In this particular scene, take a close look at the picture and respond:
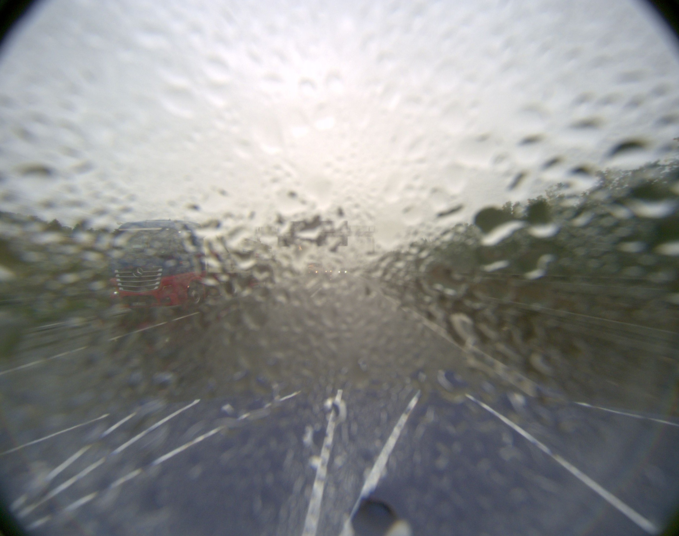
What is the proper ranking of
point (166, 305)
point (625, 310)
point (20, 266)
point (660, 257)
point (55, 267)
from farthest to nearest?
point (660, 257)
point (55, 267)
point (20, 266)
point (166, 305)
point (625, 310)

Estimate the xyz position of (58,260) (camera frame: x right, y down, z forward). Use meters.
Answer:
(-18.81, -0.67, 15.90)

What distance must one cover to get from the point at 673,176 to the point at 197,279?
42653 millimetres

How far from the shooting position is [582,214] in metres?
28.9

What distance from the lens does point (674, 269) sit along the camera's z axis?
20.6 metres

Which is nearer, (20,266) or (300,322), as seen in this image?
(300,322)

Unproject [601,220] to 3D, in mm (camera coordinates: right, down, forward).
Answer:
(29904, -5773, 27411)

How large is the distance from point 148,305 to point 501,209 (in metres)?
54.2

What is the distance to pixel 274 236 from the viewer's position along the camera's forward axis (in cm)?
4389

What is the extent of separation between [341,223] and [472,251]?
33950 millimetres

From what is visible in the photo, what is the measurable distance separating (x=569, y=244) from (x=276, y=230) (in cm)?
4387

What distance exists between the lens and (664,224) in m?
22.1

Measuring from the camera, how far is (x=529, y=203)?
3946 cm

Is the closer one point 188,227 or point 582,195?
point 188,227

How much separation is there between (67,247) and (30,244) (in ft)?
7.99

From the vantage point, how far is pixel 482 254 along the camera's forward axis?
4847 cm

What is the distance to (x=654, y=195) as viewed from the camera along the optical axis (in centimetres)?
2609

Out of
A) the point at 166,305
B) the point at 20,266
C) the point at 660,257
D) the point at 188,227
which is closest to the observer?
the point at 166,305

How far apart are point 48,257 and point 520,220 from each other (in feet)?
181

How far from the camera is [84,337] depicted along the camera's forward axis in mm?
6528

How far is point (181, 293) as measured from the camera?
922 cm

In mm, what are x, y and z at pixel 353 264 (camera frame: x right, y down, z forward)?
(161, -73, 2981)
